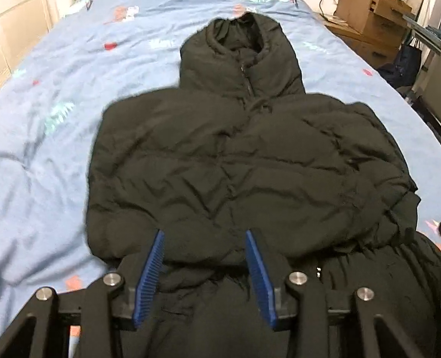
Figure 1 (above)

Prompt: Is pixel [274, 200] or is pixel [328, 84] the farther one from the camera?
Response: pixel [328, 84]

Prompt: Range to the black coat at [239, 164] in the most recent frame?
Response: 25.3 cm

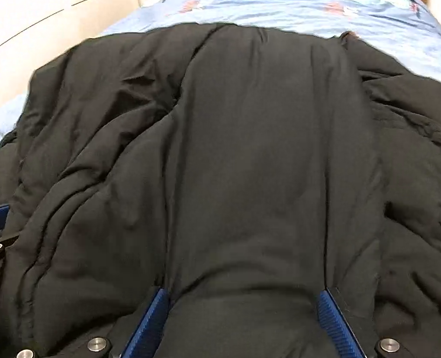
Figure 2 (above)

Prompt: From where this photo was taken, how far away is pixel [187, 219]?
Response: 11.5 cm

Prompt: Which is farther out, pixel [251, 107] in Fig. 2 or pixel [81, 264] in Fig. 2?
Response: pixel [251, 107] in Fig. 2

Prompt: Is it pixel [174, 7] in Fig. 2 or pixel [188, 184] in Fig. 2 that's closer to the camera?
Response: pixel [188, 184] in Fig. 2

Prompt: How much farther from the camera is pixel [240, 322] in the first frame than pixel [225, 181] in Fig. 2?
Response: 7.4 cm

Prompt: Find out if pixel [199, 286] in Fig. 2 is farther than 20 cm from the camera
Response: no

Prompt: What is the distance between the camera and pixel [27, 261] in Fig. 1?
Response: 23.4 cm

